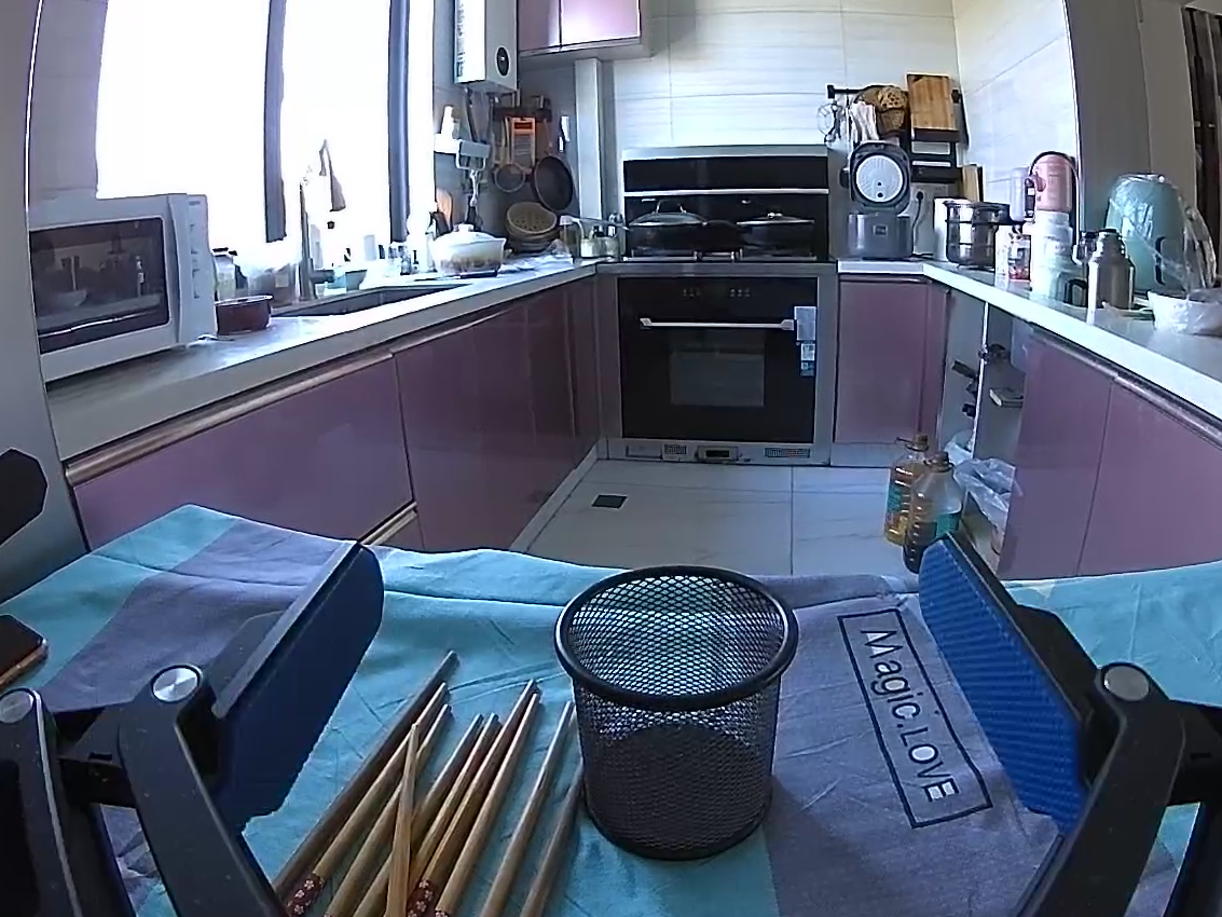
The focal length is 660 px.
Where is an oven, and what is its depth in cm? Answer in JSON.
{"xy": [724, 348], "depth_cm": 251.4}
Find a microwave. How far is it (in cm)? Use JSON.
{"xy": [124, 265], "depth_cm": 74.0}
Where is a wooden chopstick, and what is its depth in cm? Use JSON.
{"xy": [412, 709], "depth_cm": 29.3}
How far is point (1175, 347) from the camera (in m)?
0.718
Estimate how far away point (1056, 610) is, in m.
0.345
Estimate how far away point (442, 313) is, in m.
1.395
